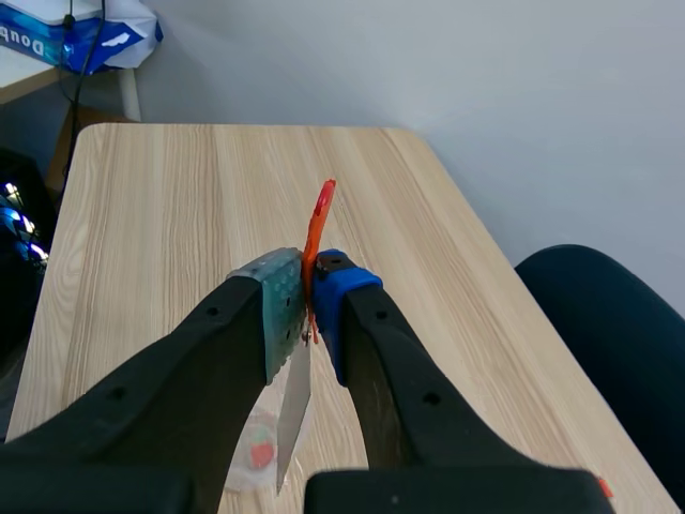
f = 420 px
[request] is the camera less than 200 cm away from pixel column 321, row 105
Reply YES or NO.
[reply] YES
